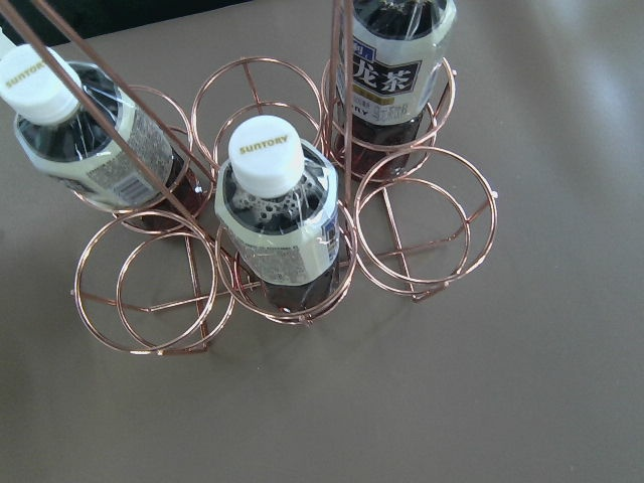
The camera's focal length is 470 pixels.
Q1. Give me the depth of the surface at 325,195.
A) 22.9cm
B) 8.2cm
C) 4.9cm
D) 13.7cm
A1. A

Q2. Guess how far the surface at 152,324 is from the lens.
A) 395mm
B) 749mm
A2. A

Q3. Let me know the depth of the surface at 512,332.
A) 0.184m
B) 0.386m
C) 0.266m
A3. B

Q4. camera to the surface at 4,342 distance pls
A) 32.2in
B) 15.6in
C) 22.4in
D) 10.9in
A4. B

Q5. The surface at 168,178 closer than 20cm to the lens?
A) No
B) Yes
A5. A

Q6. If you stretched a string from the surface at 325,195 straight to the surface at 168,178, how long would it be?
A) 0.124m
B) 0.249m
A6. A

